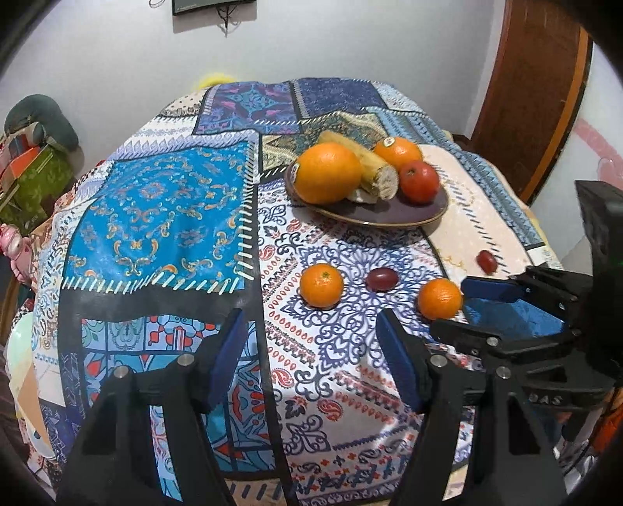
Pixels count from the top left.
Q: Under 10 cm from the camera, pixel (328,248)?
A: nope
Q: Measure the straight-line distance from pixel (244,120) to pixel (328,248). Measure in cm.
A: Straight line: 31.7 cm.
Q: Assess if pixel (326,206) is at a larger distance from the camera than pixel (244,120).
A: nope
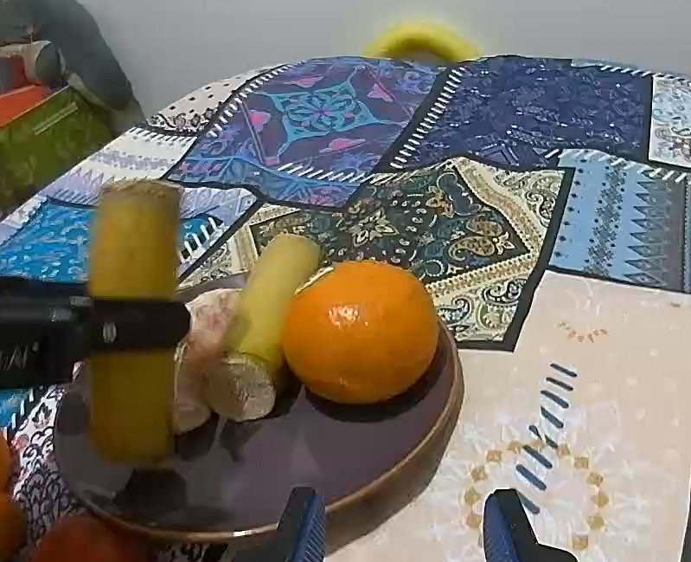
Q: Under 300 cm from the camera, pixel (97,124)?
A: yep
Q: Measure the straight-line distance from pixel (317,234) to pixel (396,449). Measure in cm.
A: Straight line: 22.0 cm.
Q: Assess if pixel (317,234) is at a larger distance from the camera than pixel (308,515).
A: yep
